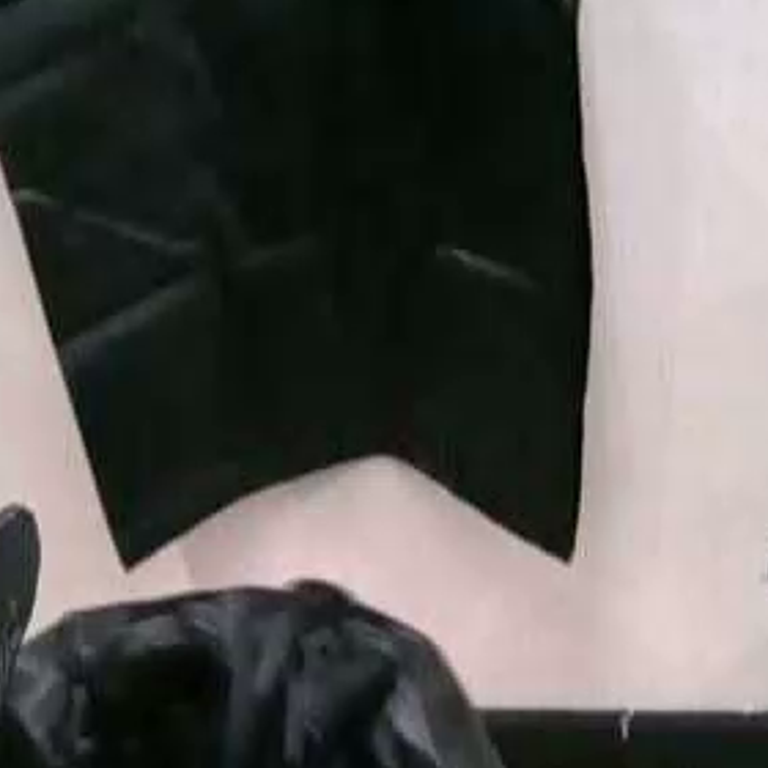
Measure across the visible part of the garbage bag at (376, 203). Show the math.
Actual size ≈ 26.2 cm
Opposite edges: (14, 209), (585, 201)
Size in the image = √((585 − 14)² + (209 − 201)²) = 571 px
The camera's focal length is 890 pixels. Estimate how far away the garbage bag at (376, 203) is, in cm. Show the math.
Depth = focal length × actual size ÷ size in the image = 890 × 26.2 ÷ 571 = 40.8 cm
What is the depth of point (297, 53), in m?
0.427
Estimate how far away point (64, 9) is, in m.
0.395
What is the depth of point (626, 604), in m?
0.558
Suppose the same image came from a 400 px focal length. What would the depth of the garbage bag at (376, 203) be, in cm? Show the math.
Depth = focal length × actual size ÷ size in the image = 400 × 26.2 ÷ 571 = 18.4 cm
